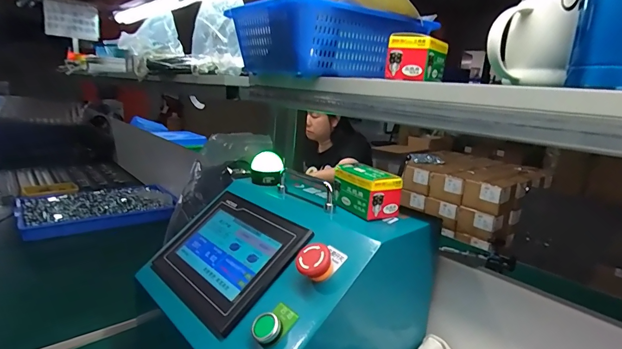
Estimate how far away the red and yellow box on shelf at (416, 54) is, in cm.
47.2
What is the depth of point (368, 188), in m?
0.459
